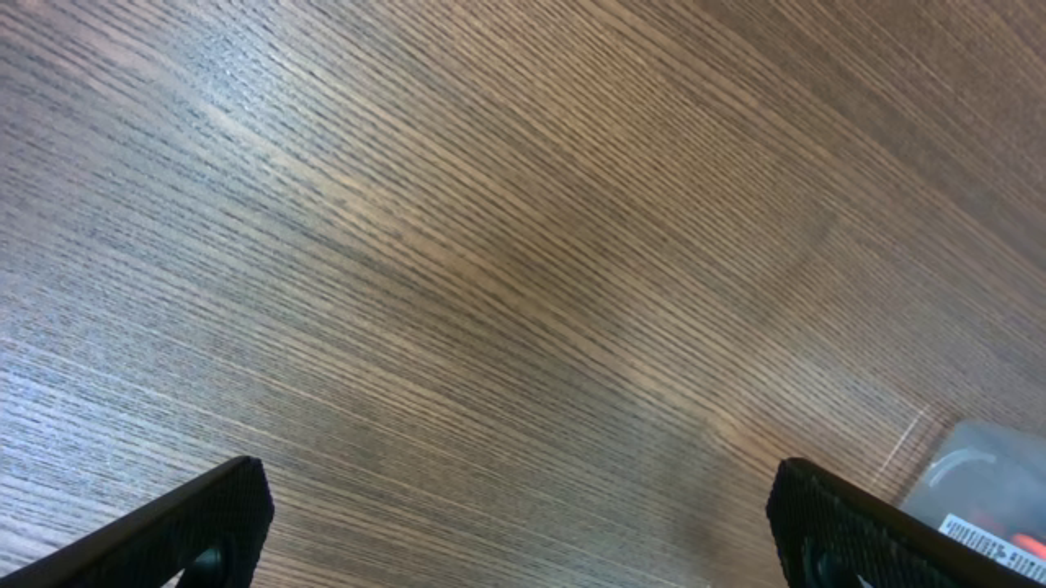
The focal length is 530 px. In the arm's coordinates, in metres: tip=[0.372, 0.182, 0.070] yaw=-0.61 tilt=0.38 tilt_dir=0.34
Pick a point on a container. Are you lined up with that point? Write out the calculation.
Container: pixel (997, 466)
Where the gripper would land: (464, 361)
Error right in the picture ≈ 0.248 m
Error up in the picture ≈ -0.065 m
Picture right, in the arm's axes = (cos(yaw), sin(yaw)) = (cos(-0.61), sin(-0.61)) = (0.820, -0.573)
Picture up, in the arm's axes = (-sin(yaw), cos(yaw)) = (0.573, 0.820)
Move = error right × picture right + error up × picture up = 0.248 × (0.820, -0.573) + (-0.065) × (0.573, 0.820) = (0.166, -0.195) m
New position = tip + move = (0.372, 0.182) + (0.166, -0.195) = (0.538, -0.013) m
Distance to move = √(0.166² + (-0.195)²) = 0.256 m
Lined up (within 0.02 m)? 0.256 ≥ 0.02, so no
